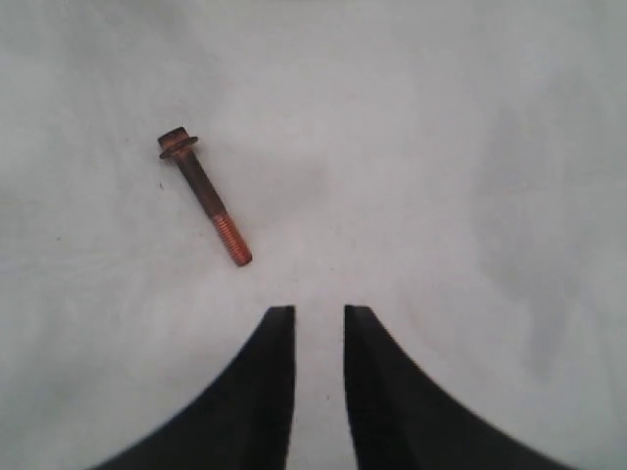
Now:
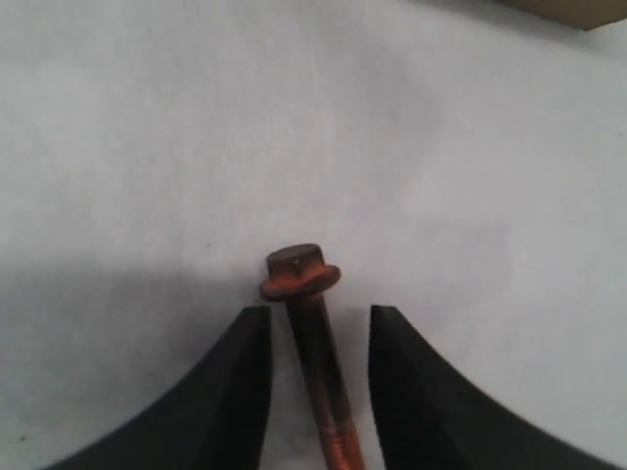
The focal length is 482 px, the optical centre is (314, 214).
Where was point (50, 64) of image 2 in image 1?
[18, 70]
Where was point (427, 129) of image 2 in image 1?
[225, 64]
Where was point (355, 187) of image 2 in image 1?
[191, 101]
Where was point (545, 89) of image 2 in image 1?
[293, 29]
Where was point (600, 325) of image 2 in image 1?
[364, 152]
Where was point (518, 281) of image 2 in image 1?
[304, 136]
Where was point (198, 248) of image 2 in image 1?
[114, 143]
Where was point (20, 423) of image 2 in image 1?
[51, 231]
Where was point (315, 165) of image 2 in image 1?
[165, 93]
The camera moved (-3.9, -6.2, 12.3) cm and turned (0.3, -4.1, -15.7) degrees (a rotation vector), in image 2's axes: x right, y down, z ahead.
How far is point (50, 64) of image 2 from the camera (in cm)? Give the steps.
In image 1: (18, 70)
Lens distortion: small
Without the rotation = (18, 70) rotated by (-0.3, 4.1, 15.7) degrees = (111, 11)
Disparity in x = 111 − 50 = 61 px
Pixels from centre = 111 − 314 = -203 px
Depth = (focal length × move right − pixels from centre × move ahead) / disparity = (482 × (-3.9) − (-203) × 12.3) / 61 = (-1879.8 − (-2496.9)) / 61 = 617.1 / 61 = 10.1 cm
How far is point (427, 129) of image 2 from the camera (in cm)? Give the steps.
In image 1: (225, 64)
Lens distortion: small
Without the rotation = (225, 64) rotated by (-0.3, 4.1, 15.7) degrees = (303, 54)
Disparity in x = 303 − 427 = -124 px
Pixels from centre = 303 − 314 = -11 px
Depth = (focal length × move right − pixels from centre × move ahead) / disparity = (482 × (-3.9) − (-11) × 12.3) / (-124) = (-1879.8 − (-135.3)) / (-124) = -1744.5 / (-124) = 14.1 cm
